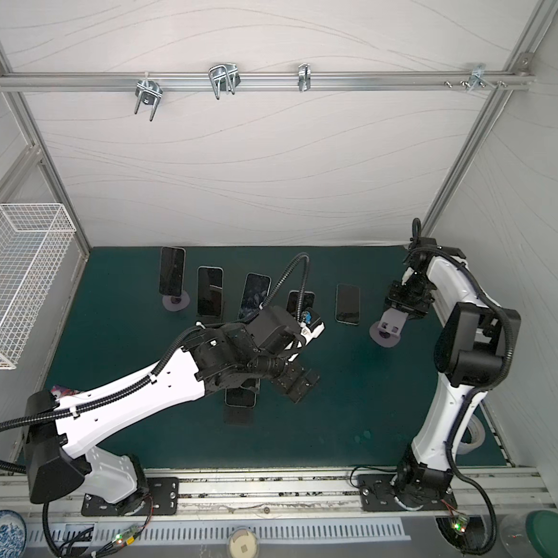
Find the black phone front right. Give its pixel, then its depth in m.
(348, 311), 1.065 m
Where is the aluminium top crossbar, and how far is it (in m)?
(1, 79), 0.791 m
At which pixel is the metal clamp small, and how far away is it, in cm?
(304, 78), 80.6 cm
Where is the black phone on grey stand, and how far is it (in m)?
(258, 282), 0.974 m
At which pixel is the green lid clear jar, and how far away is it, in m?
(541, 538), 0.619 m
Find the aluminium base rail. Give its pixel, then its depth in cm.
(481, 495), 71.5 cm
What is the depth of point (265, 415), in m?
0.87
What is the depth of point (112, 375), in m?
0.45
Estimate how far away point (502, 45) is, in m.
0.80
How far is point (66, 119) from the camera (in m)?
0.94
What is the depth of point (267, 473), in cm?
79.1
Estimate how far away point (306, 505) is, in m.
0.74
